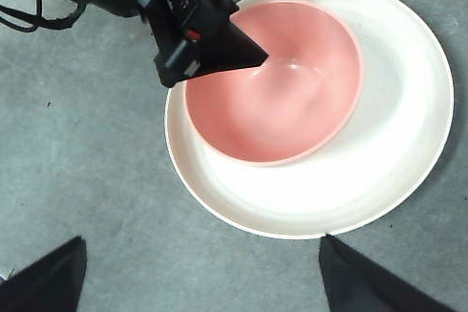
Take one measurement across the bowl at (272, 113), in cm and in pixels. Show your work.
True size ~ 11.7 cm
Opposite edges: (228, 156), (329, 11)
Apparent size = sqrt((329 - 228)**2 + (156 - 11)**2) = 177 px
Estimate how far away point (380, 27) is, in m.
0.322
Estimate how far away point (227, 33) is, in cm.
27.1
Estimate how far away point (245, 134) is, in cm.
33.1
